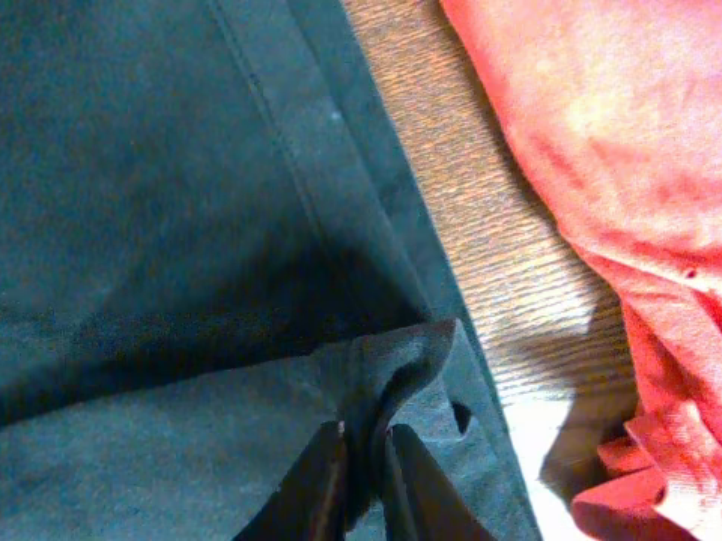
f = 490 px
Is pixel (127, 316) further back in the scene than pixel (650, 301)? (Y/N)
Y
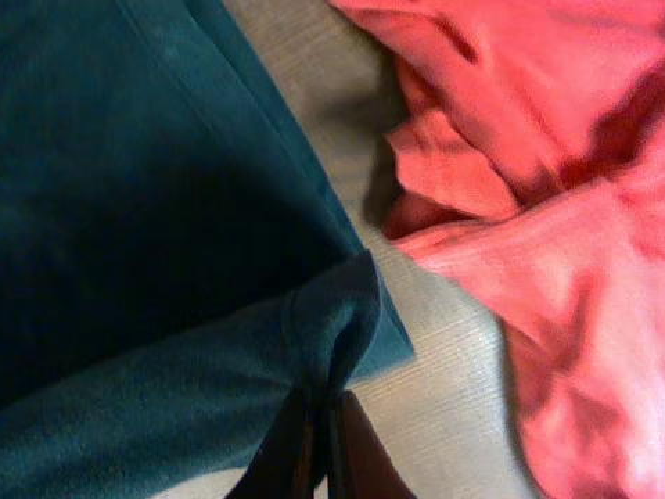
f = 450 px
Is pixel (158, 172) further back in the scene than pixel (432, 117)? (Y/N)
Y
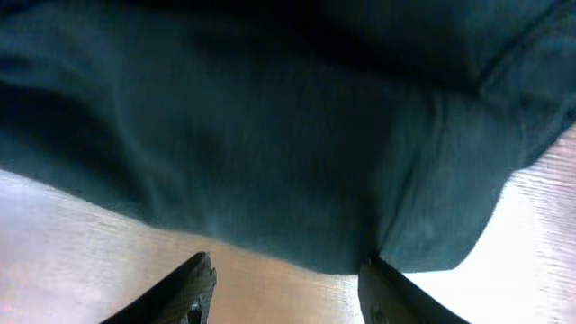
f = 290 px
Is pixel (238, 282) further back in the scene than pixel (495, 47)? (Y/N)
Y
